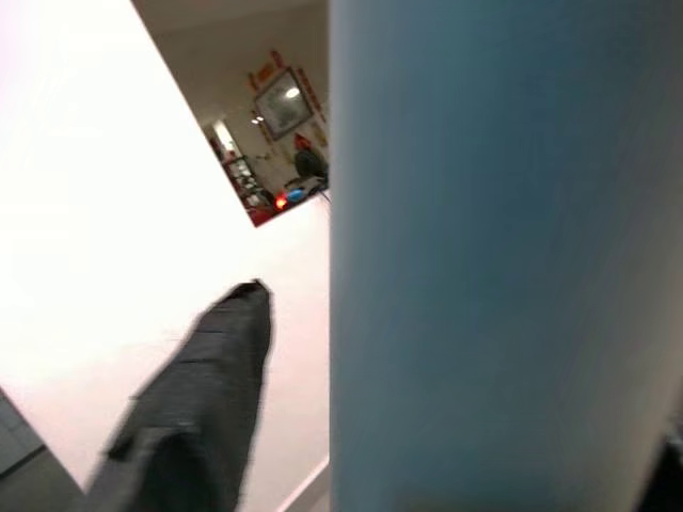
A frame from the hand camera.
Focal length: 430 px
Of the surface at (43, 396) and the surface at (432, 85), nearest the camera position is the surface at (432, 85).
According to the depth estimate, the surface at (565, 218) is 53 mm from the camera.
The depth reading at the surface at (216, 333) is 80 mm.
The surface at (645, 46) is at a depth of 50 mm.
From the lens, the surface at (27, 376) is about 764 mm away.
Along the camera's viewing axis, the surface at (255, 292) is 95 mm out.
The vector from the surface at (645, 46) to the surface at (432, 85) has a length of 25 mm.
